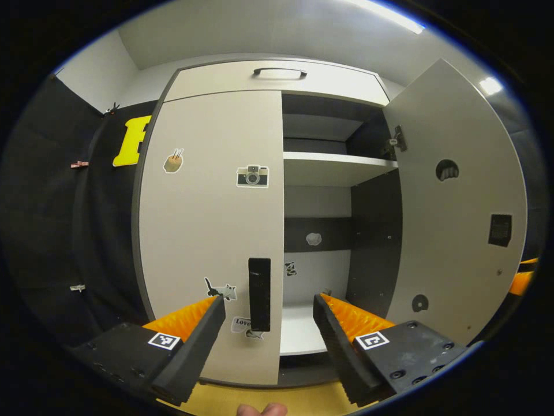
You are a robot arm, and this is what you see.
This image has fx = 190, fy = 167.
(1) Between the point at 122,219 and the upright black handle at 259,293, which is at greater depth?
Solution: The point at 122,219 is deeper.
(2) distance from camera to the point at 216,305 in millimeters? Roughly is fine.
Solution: It's roughly 120 mm from the lens.
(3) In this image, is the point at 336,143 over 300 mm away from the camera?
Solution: yes
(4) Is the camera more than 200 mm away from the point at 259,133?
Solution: yes
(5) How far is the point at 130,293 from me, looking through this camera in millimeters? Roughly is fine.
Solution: It's about 577 mm away.
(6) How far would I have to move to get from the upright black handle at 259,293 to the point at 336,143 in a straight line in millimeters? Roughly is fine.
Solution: They're about 600 mm apart.
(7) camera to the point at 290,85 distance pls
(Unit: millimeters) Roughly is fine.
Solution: 304 mm, roughly.
